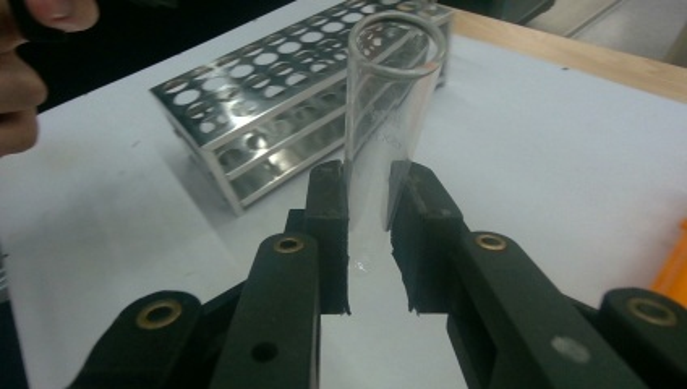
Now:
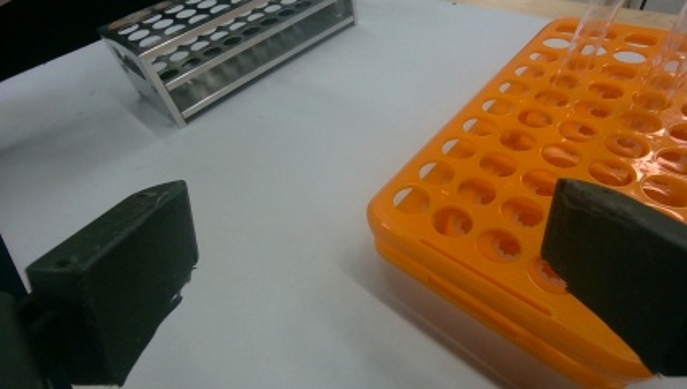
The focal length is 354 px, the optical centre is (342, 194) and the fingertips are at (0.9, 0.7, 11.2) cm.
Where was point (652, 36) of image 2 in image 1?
out of view
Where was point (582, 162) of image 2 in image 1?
out of view
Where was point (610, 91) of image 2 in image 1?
out of view
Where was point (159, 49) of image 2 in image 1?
[225, 137]
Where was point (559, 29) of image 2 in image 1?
out of view
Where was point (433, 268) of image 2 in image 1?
out of view
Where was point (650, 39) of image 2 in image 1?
out of view
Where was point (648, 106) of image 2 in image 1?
out of view
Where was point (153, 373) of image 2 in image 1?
out of view
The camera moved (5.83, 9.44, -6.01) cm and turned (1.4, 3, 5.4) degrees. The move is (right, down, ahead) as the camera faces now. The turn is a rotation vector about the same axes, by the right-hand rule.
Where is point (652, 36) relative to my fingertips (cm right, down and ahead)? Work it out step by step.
In image 1: out of view, so can't triangulate
Depth by eye ≈ 23.8 cm
Right of the camera ≈ 21.0 cm
Down from the camera ≈ -10.7 cm
From the fingertips = (right, down, depth) − fingertips = (21.0, -10.7, 23.8) − (0.9, 0.7, 11.2) = (20.1, -11.4, 12.6) cm
Is that point where the fingertips would close? no
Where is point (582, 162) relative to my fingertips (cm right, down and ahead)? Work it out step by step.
In image 1: out of view, so can't triangulate
Depth by eye ≈ 17.2 cm
Right of the camera = (x − centre x) × depth / focal length = (582 − 342) × 17.2 / 354 = 11.7 cm
Down from the camera = (y − centre y) × depth / focal length = (162 − 194) × 17.2 / 354 = -1.6 cm
From the fingertips = (right, down, depth) − fingertips = (11.7, -1.6, 17.2) − (0.9, 0.7, 11.2) = (10.8, -2.3, 6.0) cm
Is that point where the fingertips would close? no
